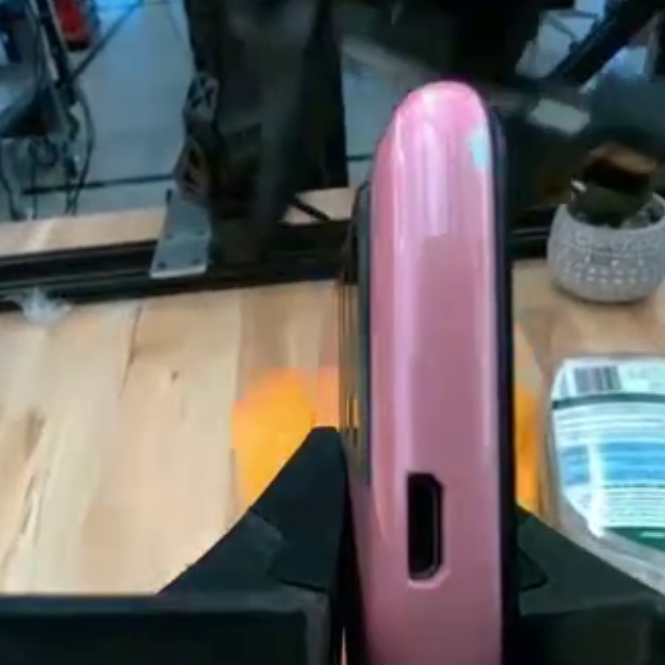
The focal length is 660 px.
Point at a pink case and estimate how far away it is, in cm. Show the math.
Position in the image: (435, 433)
Edge pixels: (361, 395), (510, 396)
Span in the image = √((510 - 361)² + (396 - 395)²) = 149 px
Real span ≈ 1.5 cm
Distance from the camera = focal length · real span / span in the image = 660 · 1.5 / 149 = 6.6 cm
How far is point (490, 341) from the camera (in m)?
0.06
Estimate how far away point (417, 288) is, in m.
0.07
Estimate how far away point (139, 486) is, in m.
0.42
